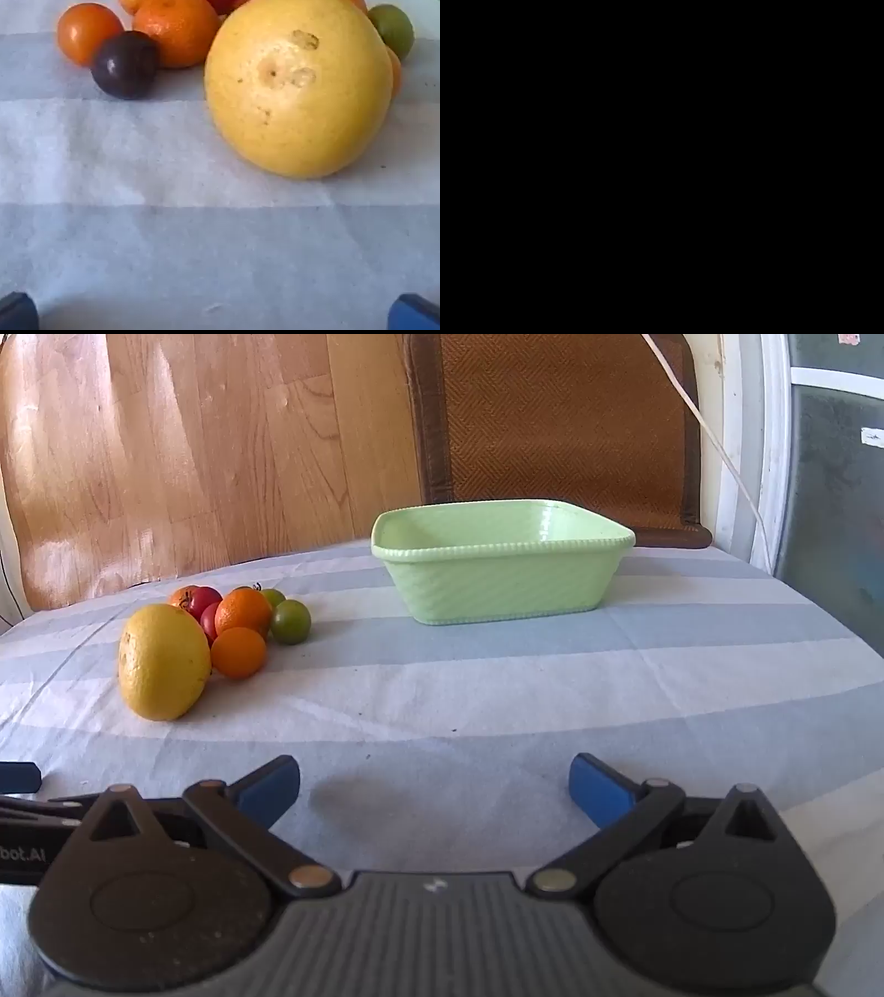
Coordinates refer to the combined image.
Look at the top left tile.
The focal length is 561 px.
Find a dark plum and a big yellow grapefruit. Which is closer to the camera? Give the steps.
Dark plum: pixel (124, 64), depth: about 21.9 cm
Big yellow grapefruit: pixel (299, 83), depth: about 17.1 cm
Comparison: 17.1 < 21.9
Closer: big yellow grapefruit
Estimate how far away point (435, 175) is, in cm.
20.1
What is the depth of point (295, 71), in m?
0.171
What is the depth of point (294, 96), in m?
0.171
